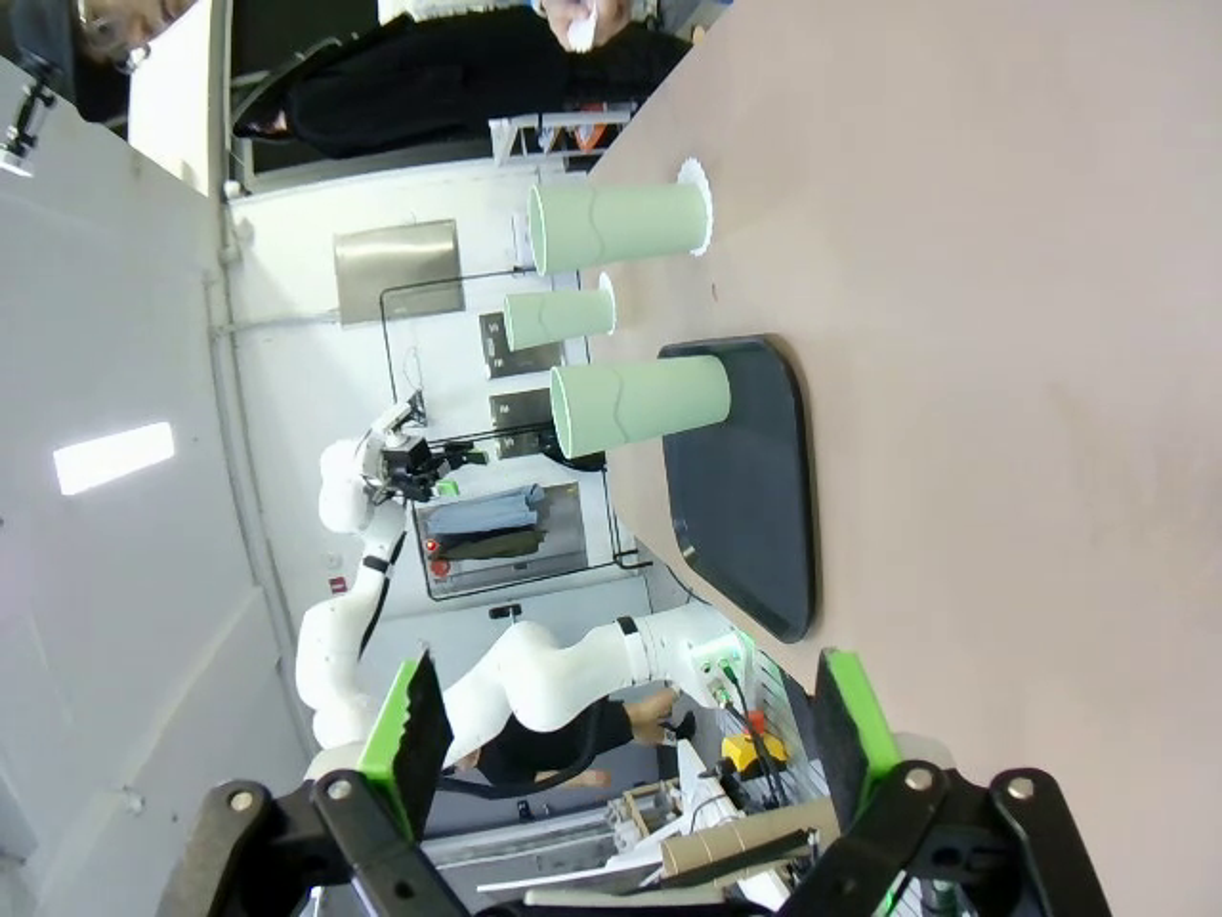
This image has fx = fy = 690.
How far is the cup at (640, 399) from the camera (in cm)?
62.6
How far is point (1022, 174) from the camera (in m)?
0.260
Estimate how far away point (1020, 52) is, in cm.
23.4
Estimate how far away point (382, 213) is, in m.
3.971
